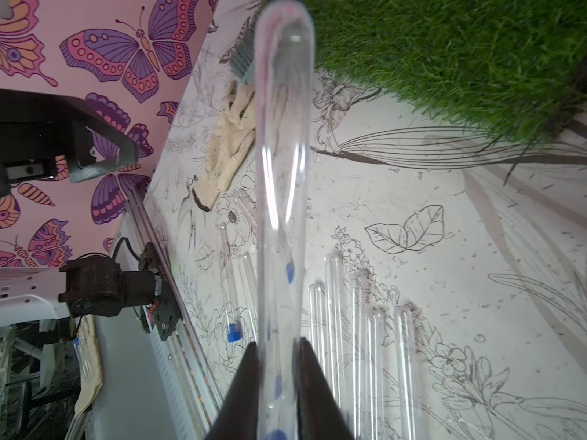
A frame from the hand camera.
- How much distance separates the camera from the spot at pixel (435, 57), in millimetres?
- 197 mm
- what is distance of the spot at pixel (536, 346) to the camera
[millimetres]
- 171 mm
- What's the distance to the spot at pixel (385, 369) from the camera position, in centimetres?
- 22.2 cm
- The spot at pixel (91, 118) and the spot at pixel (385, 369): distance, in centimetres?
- 31.3 cm
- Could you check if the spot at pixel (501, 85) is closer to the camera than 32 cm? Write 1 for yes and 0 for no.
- 1
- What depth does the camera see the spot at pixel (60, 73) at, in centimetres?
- 46.1 cm
